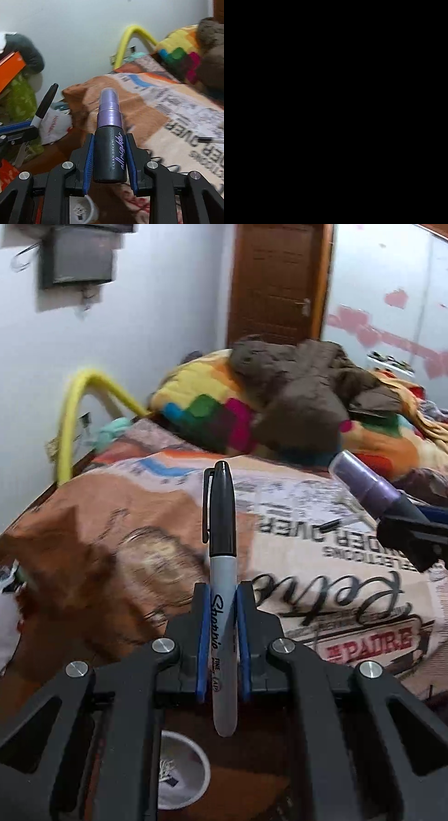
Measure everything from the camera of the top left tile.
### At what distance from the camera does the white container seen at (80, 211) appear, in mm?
The camera sees the white container seen at (80, 211) at a depth of 631 millimeters.

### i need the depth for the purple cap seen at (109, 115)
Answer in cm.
Measured from the camera, the purple cap seen at (109, 115) is 11.8 centimeters away.

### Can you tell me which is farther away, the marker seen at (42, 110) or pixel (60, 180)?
Measured from the camera, the farther of the marker seen at (42, 110) and pixel (60, 180) is the marker seen at (42, 110).

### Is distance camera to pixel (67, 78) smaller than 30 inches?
No.

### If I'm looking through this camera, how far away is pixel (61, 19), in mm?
From the lens, pixel (61, 19) is about 871 millimeters away.

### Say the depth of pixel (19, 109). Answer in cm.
Pixel (19, 109) sits 63.1 centimeters from the camera.

